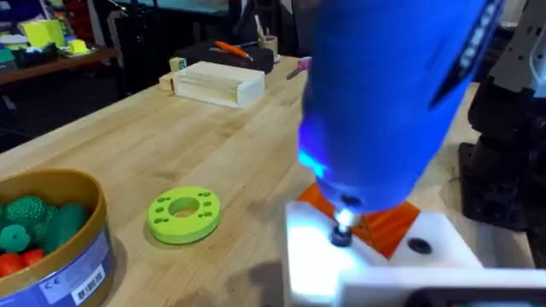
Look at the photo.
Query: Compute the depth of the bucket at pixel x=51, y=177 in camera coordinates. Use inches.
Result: Around 13 in.
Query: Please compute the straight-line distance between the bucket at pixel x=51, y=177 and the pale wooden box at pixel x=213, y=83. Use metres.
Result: Around 0.43 m.
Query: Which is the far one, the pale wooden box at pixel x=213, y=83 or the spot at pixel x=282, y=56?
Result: The spot at pixel x=282, y=56 is further away.
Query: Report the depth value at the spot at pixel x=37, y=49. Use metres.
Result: Looks like 1.22 m.
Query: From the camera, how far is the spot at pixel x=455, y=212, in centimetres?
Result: Around 41 cm.
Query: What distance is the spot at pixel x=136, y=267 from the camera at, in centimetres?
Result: About 33 cm.
